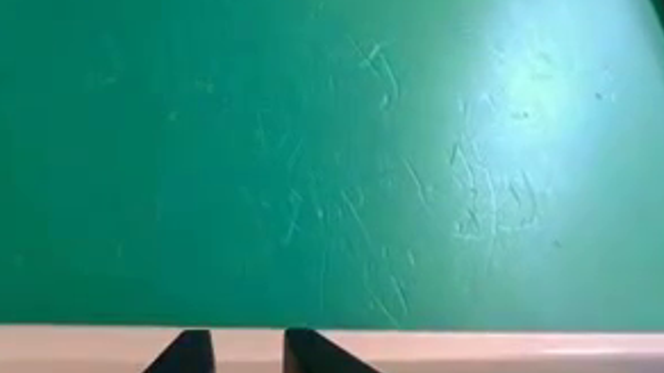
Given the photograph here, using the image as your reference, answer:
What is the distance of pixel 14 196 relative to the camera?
0.21m

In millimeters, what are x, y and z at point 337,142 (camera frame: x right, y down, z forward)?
(1, -16, 288)

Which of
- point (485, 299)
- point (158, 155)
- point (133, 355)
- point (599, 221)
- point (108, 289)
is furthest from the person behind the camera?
point (599, 221)

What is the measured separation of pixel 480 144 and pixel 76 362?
0.20 meters

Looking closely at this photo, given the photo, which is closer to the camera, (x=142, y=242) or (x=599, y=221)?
(x=142, y=242)

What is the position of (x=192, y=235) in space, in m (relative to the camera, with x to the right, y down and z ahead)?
(-0.045, 0.016, 0.237)

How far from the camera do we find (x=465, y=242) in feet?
0.98

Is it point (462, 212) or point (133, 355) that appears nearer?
point (133, 355)

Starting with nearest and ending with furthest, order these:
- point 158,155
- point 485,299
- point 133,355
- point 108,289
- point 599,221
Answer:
point 133,355, point 108,289, point 158,155, point 485,299, point 599,221

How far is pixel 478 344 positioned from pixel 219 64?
133 mm

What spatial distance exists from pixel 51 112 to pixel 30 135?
0.038ft

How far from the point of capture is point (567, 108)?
0.37 m

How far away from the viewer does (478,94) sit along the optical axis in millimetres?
344

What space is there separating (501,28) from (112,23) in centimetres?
19.4

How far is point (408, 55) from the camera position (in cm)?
33.2

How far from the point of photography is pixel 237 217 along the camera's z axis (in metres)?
0.25

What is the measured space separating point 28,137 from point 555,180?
0.23 meters

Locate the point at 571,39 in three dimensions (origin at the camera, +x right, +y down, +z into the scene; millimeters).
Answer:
(115, -71, 401)

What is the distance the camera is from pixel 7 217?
0.676ft

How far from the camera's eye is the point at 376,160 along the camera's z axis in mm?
294

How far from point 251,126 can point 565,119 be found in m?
0.17

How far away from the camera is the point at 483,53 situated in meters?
0.36

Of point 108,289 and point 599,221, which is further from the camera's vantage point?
point 599,221
